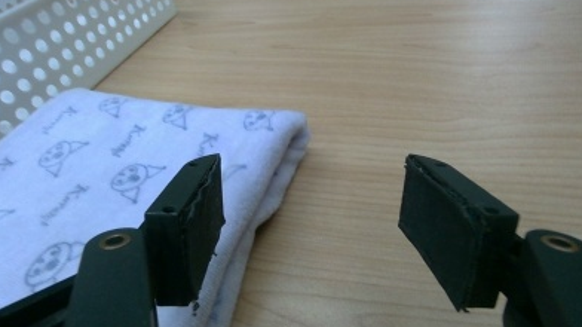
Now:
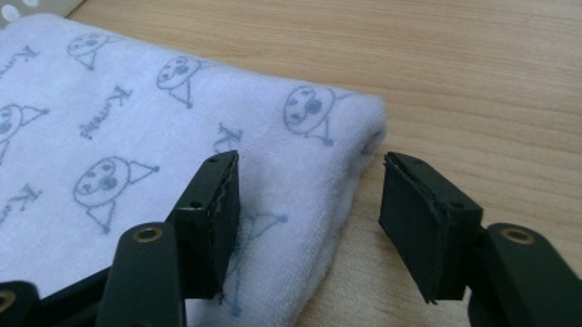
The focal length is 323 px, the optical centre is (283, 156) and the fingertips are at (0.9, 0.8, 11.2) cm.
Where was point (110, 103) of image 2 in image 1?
[131, 135]
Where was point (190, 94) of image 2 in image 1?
[185, 122]
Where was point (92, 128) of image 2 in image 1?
[120, 150]
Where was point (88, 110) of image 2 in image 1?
[116, 140]
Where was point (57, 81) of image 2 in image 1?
[93, 125]
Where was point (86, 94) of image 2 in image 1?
[115, 131]
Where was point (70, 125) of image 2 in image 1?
[104, 149]
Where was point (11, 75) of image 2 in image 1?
[59, 124]
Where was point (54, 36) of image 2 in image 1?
[88, 100]
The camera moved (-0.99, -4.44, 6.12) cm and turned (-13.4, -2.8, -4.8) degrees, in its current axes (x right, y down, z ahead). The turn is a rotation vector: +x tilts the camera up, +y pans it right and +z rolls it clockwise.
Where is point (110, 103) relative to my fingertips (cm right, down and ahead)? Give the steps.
In image 1: (131, 135)
Lens distortion: small
With the camera's turn undone = (131, 135) rotated by (13.4, 2.8, 4.8) degrees = (149, 45)
Disparity in y = 45 − 103 = -58 px
Pixels from centre = 45 − 156 = -111 px
Depth = (focal length × move down − pixels from centre × move ahead) / disparity = (323 × (-4.44) − (-111) × 6.12) / (-58) = (-1434.12 − (-679.32)) / (-58) = -754.8 / (-58) = 13.0 cm
Right of the camera = (x − centre x) × depth / focal length = (110 − 283) × 13.0 / 323 = -7.0 cm
Down from the camera = (y − centre y) × depth / focal length = (103 − 156) × 13.0 / 323 = -2.1 cm
From the fingertips = (right, down, depth) − fingertips = (-7.0, -2.1, 13.0) − (0.9, 0.8, 11.2) = (-7.9, -2.9, 1.8) cm
Between the fingers? no
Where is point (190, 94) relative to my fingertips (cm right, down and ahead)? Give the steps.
In image 1: (185, 122)
Lens distortion: small
With the camera's turn undone = (185, 122) rotated by (13.4, 2.8, 4.8) degrees = (204, 35)
Disparity in y = 35 − 94 = -59 px
Pixels from centre = 35 − 156 = -121 px
Depth = (focal length × move down − pixels from centre × move ahead) / disparity = (323 × (-4.44) − (-121) × 6.12) / (-59) = (-1434.12 − (-740.52)) / (-59) = -693.6 / (-59) = 11.8 cm
Right of the camera = (x − centre x) × depth / focal length = (190 − 283) × 11.8 / 323 = -3.4 cm
Down from the camera = (y − centre y) × depth / focal length = (94 − 156) × 11.8 / 323 = -2.3 cm
From the fingertips = (right, down, depth) − fingertips = (-3.4, -2.3, 11.8) − (0.9, 0.8, 11.2) = (-4.3, -3.1, 0.6) cm
Between the fingers? no
